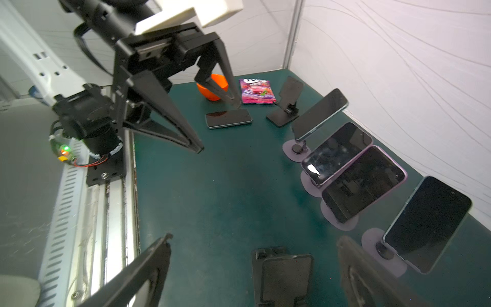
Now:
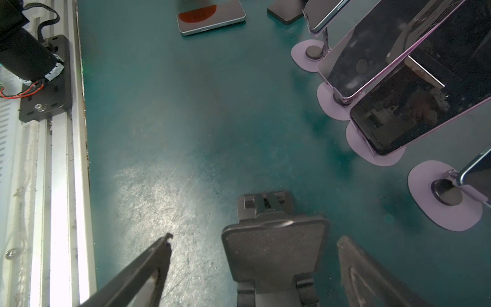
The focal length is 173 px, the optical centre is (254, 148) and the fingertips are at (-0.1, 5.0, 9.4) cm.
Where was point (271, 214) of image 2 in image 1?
[283, 255]
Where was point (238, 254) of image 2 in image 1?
[268, 277]
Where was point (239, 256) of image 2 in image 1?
[268, 278]
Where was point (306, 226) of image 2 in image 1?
[303, 258]
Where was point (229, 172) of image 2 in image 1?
[243, 232]
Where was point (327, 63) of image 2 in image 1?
[305, 160]
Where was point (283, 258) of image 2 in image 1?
[290, 282]
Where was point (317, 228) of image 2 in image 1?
[308, 260]
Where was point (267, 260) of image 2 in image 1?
[282, 283]
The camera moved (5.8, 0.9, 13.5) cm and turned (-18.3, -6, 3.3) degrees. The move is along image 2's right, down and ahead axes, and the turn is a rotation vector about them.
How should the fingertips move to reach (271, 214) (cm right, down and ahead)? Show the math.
Match in image 1: (283, 255)
Lens distortion: small
With the camera's turn undone = (283, 255) rotated by (18.3, 6, -3.3) degrees = (301, 189)
Parallax in x = 301 - 271 = 30 px
Pixels from centre = 301 - 254 = 47 px
Depth = (focal length * move right - pixels from centre * move ahead) / parallax = (173 * 5.8 - 47 * 13.5) / 30 = (1003.4 - 634.5) / 30 = 368.9 / 30 = 12.3 cm
Right of the camera: about 1.2 cm
Down from the camera: about 4.4 cm
Offset = (right, down, depth) - fingertips = (1.2, 4.4, 12.3) - (-0.1, 5.0, 9.4) = (1.3, -0.6, 2.9) cm
Between the fingers? no
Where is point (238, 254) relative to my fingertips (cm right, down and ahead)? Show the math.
Match in image 1: (268, 277)
Lens distortion: small
With the camera's turn undone = (268, 277) rotated by (18.3, 6, -3.3) degrees = (288, 205)
Parallax in x = 288 - 238 = 50 px
Pixels from centre = 288 - 254 = 34 px
Depth = (focal length * move right - pixels from centre * move ahead) / parallax = (173 * 5.8 - 34 * 13.5) / 50 = (1003.4 - 459) / 50 = 544.4 / 50 = 10.9 cm
Right of the camera: about -1.0 cm
Down from the camera: about 6.3 cm
Offset = (right, down, depth) - fingertips = (-1.0, 6.3, 10.9) - (-0.1, 5.0, 9.4) = (-0.9, 1.3, 1.5) cm
Between the fingers? maybe
